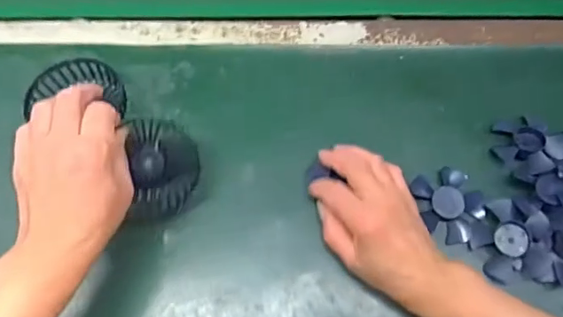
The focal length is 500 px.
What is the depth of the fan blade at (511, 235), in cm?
45.9
